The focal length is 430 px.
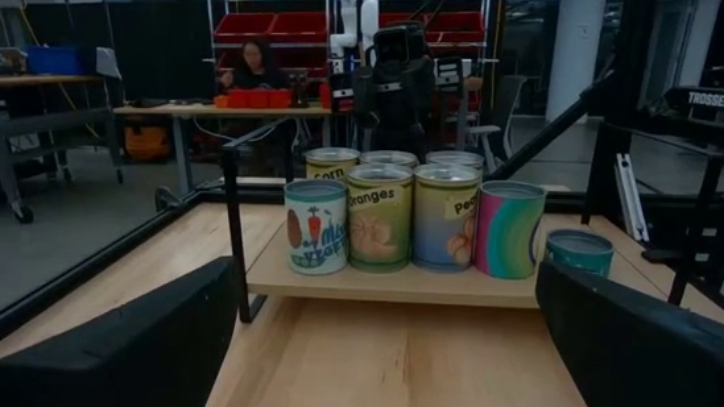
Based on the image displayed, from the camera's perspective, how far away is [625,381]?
0.259 ft

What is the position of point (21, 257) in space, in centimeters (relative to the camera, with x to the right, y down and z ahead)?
(-205.6, 32.7, 253.8)

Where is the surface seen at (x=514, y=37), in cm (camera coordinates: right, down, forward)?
(158.1, -171.9, 442.4)

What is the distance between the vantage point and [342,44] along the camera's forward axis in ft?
8.97

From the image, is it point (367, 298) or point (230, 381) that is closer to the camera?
point (230, 381)

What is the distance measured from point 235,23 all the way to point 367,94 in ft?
12.91

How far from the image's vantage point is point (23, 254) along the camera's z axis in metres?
2.58

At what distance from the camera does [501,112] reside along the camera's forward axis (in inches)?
133.53

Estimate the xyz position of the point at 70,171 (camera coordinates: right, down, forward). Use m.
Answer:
(-3.076, -0.333, 4.454)

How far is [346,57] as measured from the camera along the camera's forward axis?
109.35 inches

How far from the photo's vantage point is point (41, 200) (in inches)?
139.73

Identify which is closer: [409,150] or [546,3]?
[409,150]

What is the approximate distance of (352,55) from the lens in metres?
2.75

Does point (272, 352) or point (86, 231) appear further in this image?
point (86, 231)

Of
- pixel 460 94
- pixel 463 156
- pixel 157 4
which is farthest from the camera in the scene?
pixel 157 4

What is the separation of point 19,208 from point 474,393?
384.1cm

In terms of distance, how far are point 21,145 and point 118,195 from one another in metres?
0.83

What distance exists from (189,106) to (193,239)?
3.04 meters

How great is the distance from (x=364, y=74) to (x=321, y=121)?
3.15 meters

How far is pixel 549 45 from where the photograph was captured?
441.1 centimetres

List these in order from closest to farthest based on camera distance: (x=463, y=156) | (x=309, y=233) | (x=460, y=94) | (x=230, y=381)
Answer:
1. (x=230, y=381)
2. (x=309, y=233)
3. (x=463, y=156)
4. (x=460, y=94)

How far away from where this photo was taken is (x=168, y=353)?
71mm

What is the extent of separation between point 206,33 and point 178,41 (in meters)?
0.27
